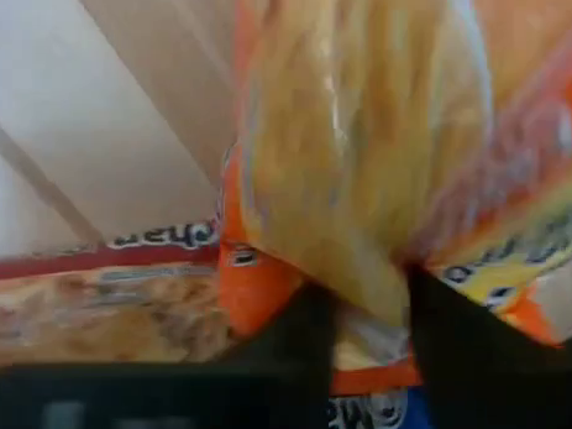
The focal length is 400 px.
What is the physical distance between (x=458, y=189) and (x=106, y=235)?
0.10m

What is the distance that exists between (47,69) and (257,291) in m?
0.07

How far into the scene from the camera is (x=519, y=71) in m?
0.09

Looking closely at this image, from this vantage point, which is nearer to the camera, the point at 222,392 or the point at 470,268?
the point at 222,392

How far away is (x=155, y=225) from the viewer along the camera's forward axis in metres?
0.12

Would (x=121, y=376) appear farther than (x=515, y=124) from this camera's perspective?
No

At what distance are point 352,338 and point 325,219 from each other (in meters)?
0.04

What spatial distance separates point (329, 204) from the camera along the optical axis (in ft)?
0.31

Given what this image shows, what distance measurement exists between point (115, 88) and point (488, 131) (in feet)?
0.30

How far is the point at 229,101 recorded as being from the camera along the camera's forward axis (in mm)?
102

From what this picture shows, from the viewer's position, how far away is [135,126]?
0.11m

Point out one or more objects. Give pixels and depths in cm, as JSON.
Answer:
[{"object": "orange packet", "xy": [365, 176], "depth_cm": 9.3}]

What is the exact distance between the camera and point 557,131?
0.09 meters

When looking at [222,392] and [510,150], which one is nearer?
[222,392]

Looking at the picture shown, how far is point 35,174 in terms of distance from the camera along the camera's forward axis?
11.4 centimetres

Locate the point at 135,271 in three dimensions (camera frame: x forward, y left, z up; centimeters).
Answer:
(11.8, 4.2, -1.6)

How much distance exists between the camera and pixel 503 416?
2.06 inches

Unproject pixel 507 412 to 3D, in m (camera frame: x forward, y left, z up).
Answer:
(0.051, -0.030, -0.027)
